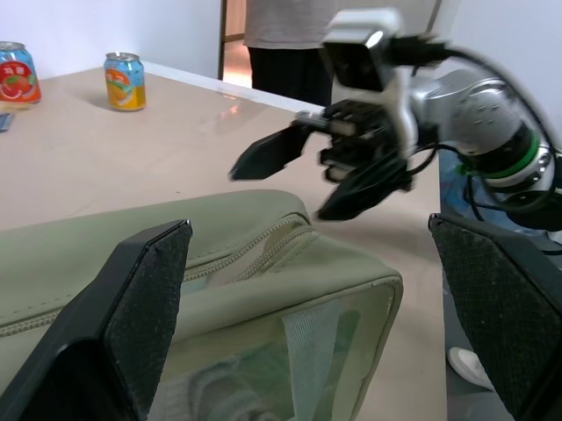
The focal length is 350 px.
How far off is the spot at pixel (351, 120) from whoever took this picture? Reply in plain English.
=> The depth of the spot at pixel (351, 120) is 24.7cm.
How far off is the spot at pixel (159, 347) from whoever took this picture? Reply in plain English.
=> The depth of the spot at pixel (159, 347) is 7.6cm.
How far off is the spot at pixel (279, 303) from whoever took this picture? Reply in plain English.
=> The depth of the spot at pixel (279, 303) is 12.5cm.
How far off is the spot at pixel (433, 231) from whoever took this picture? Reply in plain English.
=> The depth of the spot at pixel (433, 231) is 10.5cm.
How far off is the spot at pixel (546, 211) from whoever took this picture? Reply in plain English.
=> The depth of the spot at pixel (546, 211) is 32.7cm.
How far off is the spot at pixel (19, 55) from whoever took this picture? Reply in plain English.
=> The depth of the spot at pixel (19, 55) is 54.3cm.
